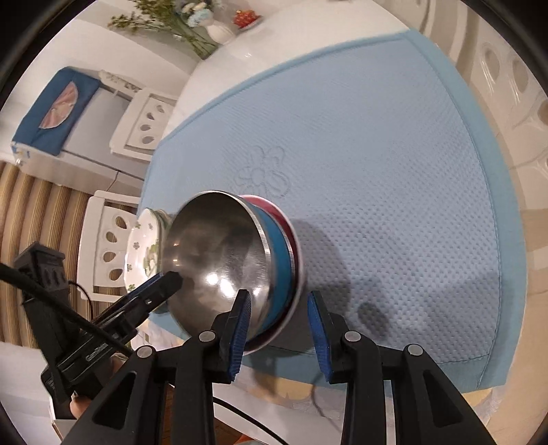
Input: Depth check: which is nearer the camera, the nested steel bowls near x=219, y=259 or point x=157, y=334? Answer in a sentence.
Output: Between the nested steel bowls near x=219, y=259 and point x=157, y=334, the one more in the foreground is the nested steel bowls near x=219, y=259.
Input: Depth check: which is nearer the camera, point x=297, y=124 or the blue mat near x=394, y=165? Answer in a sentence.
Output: Between point x=297, y=124 and the blue mat near x=394, y=165, the one more in the foreground is the blue mat near x=394, y=165.
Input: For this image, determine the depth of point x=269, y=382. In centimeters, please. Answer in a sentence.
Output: From where the picture was taken, point x=269, y=382 is about 21.5cm away.
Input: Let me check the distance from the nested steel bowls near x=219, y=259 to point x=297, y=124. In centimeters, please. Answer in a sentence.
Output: The direct distance between the nested steel bowls near x=219, y=259 and point x=297, y=124 works out to 20.8cm.
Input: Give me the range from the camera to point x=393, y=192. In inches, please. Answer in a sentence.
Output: The depth of point x=393, y=192 is 7.0in.
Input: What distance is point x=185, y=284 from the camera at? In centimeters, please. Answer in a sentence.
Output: Point x=185, y=284 appears at a camera distance of 18.5cm.
